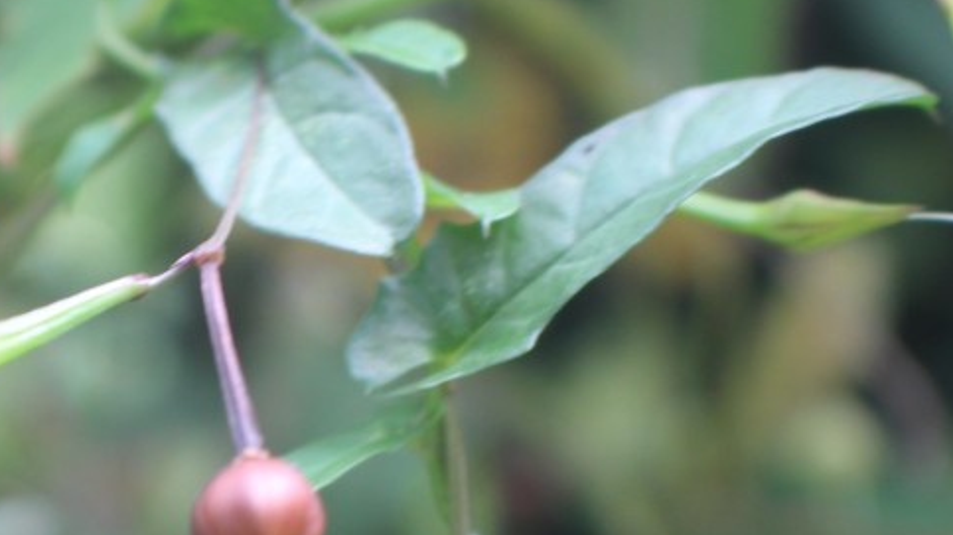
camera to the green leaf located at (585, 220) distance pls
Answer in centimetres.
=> I'd estimate 20.3 centimetres.
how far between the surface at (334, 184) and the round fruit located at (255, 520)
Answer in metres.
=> The distance is about 0.029 metres.
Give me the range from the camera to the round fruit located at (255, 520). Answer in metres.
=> The depth is 0.188 metres.
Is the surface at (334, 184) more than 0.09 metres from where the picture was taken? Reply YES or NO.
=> YES
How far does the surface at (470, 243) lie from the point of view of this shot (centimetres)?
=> It's roughly 20.6 centimetres from the lens.
